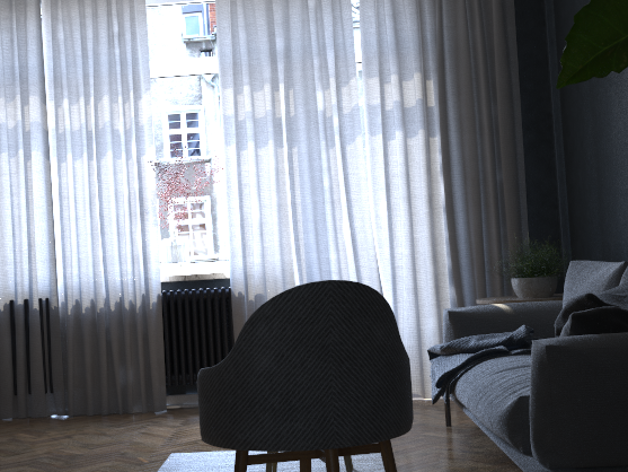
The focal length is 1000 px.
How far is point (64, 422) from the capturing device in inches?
231

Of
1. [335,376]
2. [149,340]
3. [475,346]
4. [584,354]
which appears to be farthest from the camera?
[149,340]

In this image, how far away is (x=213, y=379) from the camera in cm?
282

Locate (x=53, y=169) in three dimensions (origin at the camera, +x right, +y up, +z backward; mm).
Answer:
(-1632, 413, -6173)

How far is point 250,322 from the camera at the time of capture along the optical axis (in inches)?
107

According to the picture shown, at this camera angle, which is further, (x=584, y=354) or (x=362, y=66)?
(x=362, y=66)

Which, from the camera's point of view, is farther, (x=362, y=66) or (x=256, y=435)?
(x=362, y=66)

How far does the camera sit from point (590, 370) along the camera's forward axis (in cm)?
287

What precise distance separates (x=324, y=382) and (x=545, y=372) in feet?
2.21

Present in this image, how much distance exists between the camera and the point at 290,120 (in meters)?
6.14

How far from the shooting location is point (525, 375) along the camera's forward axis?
3.67 metres

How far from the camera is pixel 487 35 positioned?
621 cm

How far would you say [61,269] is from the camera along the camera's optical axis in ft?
20.2

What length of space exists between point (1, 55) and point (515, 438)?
14.4ft

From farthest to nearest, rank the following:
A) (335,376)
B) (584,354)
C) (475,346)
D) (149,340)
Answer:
(149,340), (475,346), (584,354), (335,376)

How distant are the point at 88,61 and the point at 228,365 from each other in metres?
3.91

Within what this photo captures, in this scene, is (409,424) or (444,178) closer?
(409,424)

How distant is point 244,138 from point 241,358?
3536 millimetres

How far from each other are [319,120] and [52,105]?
66.1 inches

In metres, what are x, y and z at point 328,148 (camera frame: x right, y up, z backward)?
(0.09, 0.53, -6.11)

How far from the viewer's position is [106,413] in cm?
610

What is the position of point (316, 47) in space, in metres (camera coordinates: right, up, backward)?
(0.01, 1.16, -6.19)

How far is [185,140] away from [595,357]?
4.16m
